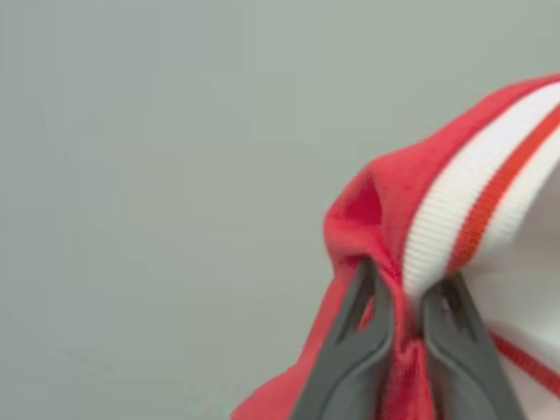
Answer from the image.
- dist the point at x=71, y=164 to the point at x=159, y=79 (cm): 9
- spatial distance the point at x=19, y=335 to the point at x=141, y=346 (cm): 9
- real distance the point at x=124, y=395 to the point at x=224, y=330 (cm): 10
